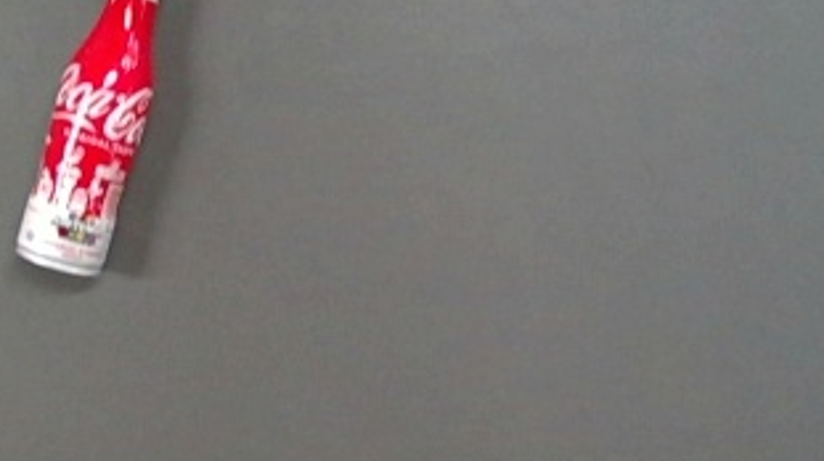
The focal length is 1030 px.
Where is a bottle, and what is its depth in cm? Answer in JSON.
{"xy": [104, 91], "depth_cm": 58.0}
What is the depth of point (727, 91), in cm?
62.2
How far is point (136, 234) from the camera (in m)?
0.64
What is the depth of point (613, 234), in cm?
63.5
